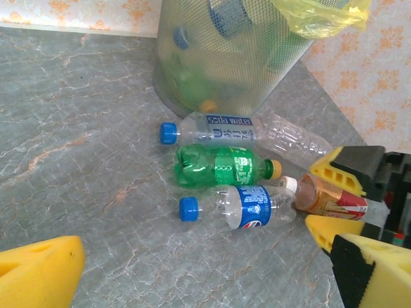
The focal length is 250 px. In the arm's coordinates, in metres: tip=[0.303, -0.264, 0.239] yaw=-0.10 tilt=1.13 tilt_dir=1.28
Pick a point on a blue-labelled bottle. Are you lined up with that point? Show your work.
Blue-labelled bottle: pixel (248, 206)
Where the gripper would land if lowered straight down: (129, 306)
Gap right in the image ≈ 0.119 m
Gap up in the image ≈ 0.107 m
Image right, in the arm's axes = (cos(yaw), sin(yaw)) = (cos(-0.10), sin(-0.10)) = (0.995, -0.100)
Image up, in the arm's axes = (-sin(yaw), cos(yaw)) = (0.100, 0.995)
Move = gap right × image right + gap up × image up = 0.119 × (0.995, -0.100) + 0.107 × (0.100, 0.995) = (0.129, 0.095) m
New position = tip + move = (0.303, -0.264) + (0.129, 0.095) = (0.432, -0.169) m
Length of the move = √(0.129² + 0.095²) = 0.160 m
Lined up (within 0.02 m)? 0.160 ≥ 0.02, so no
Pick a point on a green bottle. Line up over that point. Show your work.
Green bottle: pixel (218, 166)
Where the gripper would land if lowered straight down: (129, 306)
Gap right in the image ≈ 0.081 m
Gap up in the image ≈ 0.160 m
Image right, in the arm's axes = (cos(yaw), sin(yaw)) = (cos(-0.10), sin(-0.10)) = (0.995, -0.100)
Image up, in the arm's axes = (-sin(yaw), cos(yaw)) = (0.100, 0.995)
Move = gap right × image right + gap up × image up = 0.081 × (0.995, -0.100) + 0.160 × (0.100, 0.995) = (0.097, 0.151) m
New position = tip + move = (0.303, -0.264) + (0.097, 0.151) = (0.400, -0.113) m
Length of the move = √(0.097² + 0.151²) = 0.179 m
Lined up to begin with (within 0.02 m)? 0.179 ≥ 0.02, so no
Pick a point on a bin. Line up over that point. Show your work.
Bin: pixel (224, 57)
Where the gripper would land if lowered straight down: (129, 306)
Gap right in the image ≈ 0.056 m
Gap up in the image ≈ 0.267 m
Image right, in the arm's axes = (cos(yaw), sin(yaw)) = (cos(-0.10), sin(-0.10)) = (0.995, -0.100)
Image up, in the arm's axes = (-sin(yaw), cos(yaw)) = (0.100, 0.995)
Move = gap right × image right + gap up × image up = 0.056 × (0.995, -0.100) + 0.267 × (0.100, 0.995) = (0.082, 0.260) m
New position = tip + move = (0.303, -0.264) + (0.082, 0.260) = (0.385, -0.004) m
Length of the move = √(0.082² + 0.260²) = 0.273 m
Lined up to begin with (within 0.02 m)? 0.273 ≥ 0.02, so no
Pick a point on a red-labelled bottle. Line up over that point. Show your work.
Red-labelled bottle: pixel (334, 202)
Where the gripper would land if lowered straight down: (129, 306)
Gap right in the image ≈ 0.265 m
Gap up in the image ≈ 0.137 m
Image right, in the arm's axes = (cos(yaw), sin(yaw)) = (cos(-0.10), sin(-0.10)) = (0.995, -0.100)
Image up, in the arm's axes = (-sin(yaw), cos(yaw)) = (0.100, 0.995)
Move = gap right × image right + gap up × image up = 0.265 × (0.995, -0.100) + 0.137 × (0.100, 0.995) = (0.277, 0.110) m
New position = tip + move = (0.303, -0.264) + (0.277, 0.110) = (0.580, -0.154) m
Length of the move = √(0.277² + 0.110²) = 0.298 m
Lined up to begin with (within 0.02 m)? 0.298 ≥ 0.02, so no
